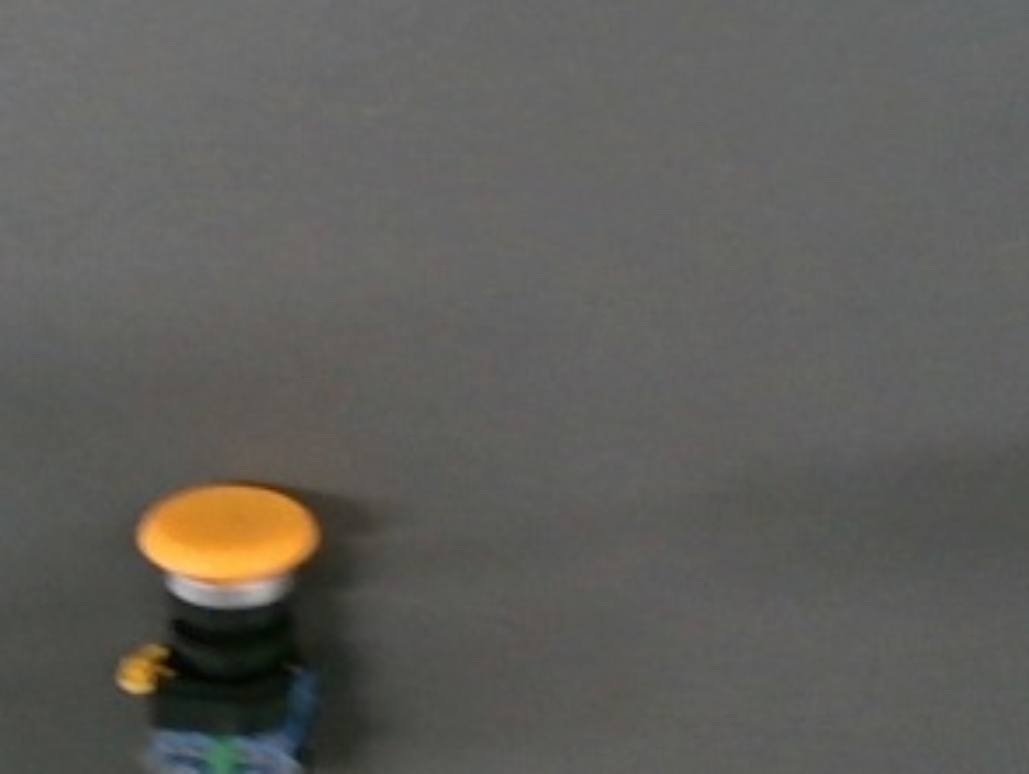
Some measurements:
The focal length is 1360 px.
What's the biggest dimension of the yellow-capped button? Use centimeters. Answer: 4.1
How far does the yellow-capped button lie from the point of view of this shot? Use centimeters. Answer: 30.8
